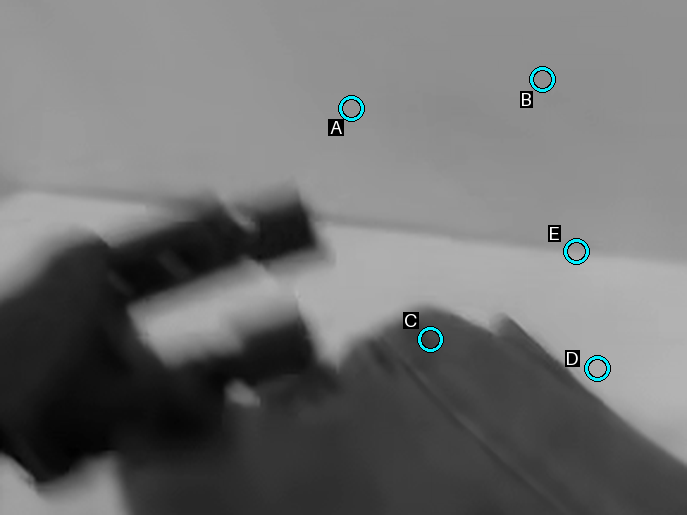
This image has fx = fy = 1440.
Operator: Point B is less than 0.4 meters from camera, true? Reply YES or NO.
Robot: NO.
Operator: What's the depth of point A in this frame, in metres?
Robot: 0.631 meters.
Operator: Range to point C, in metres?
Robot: 0.598 meters.
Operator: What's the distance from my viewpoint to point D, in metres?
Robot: 0.552 meters.
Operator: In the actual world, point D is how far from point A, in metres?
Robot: 0.163 meters.
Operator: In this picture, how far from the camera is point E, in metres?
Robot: 0.611 meters.
